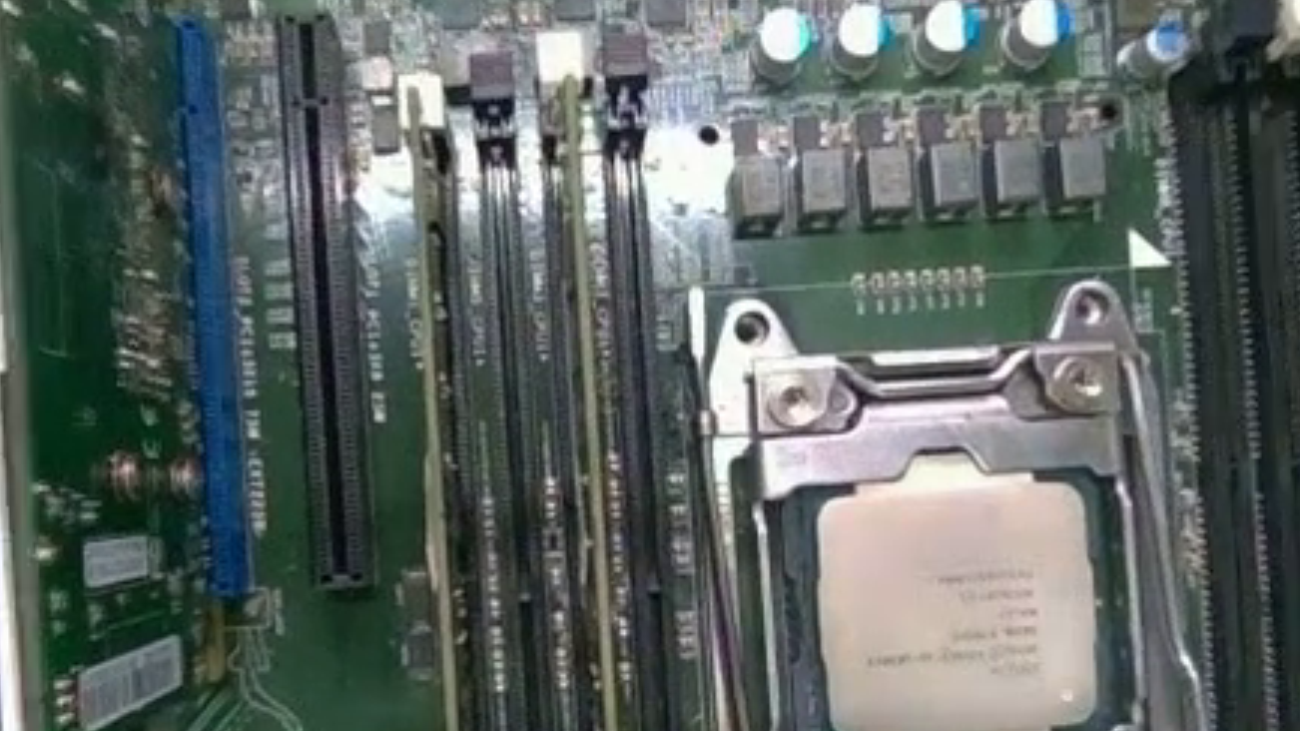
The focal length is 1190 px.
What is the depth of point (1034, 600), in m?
0.187
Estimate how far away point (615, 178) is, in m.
0.191
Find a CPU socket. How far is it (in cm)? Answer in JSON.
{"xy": [957, 678], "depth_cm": 18.6}
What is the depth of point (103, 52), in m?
0.149
